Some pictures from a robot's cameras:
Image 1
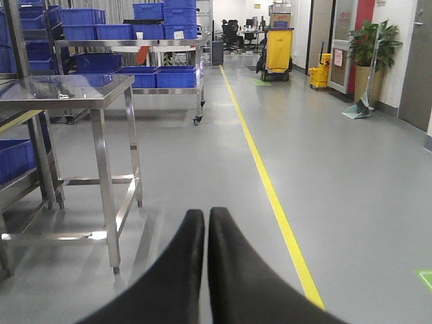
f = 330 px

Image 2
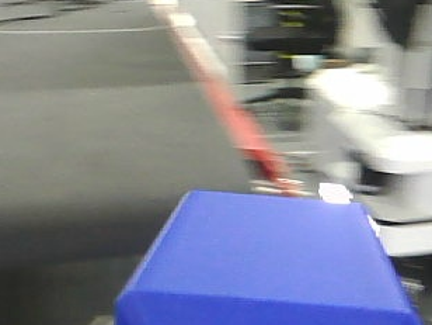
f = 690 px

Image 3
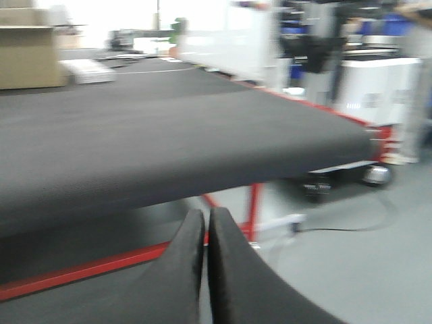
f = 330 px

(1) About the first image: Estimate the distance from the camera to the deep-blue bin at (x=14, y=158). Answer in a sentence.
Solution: That's 1.79 meters.
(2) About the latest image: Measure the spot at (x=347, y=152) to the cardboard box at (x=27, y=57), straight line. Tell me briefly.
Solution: Roughly 1.26 meters in a straight line.
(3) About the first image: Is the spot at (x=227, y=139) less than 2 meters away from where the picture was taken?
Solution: no
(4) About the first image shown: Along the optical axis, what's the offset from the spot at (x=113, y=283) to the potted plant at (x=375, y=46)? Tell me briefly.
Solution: 2.24 meters more distance.
